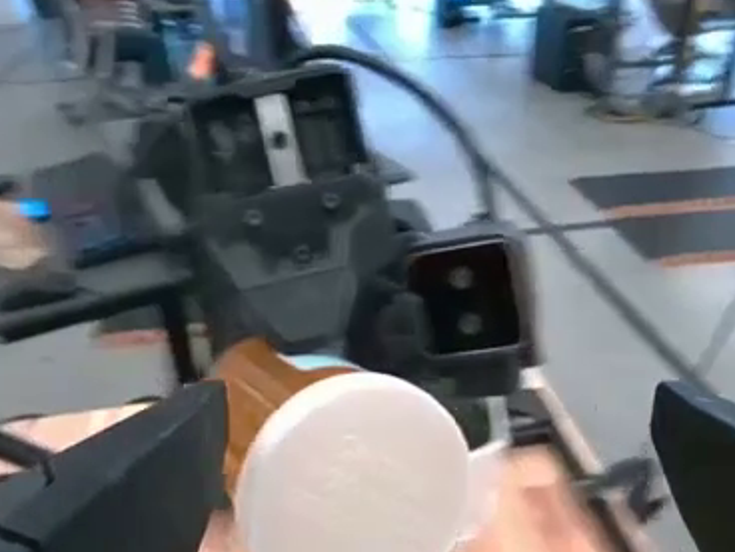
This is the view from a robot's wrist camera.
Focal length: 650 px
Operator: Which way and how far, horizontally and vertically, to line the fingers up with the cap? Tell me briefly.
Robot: Roughly 17 millimeters to the left and 16 millimeters down.
